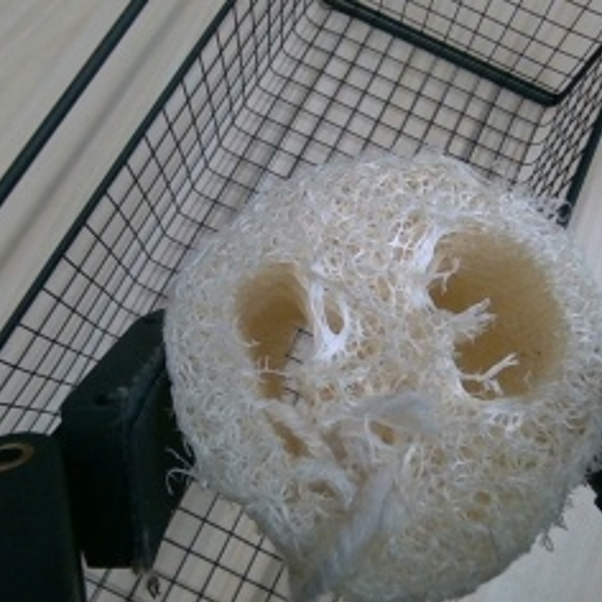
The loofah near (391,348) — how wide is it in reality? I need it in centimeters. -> 4.9
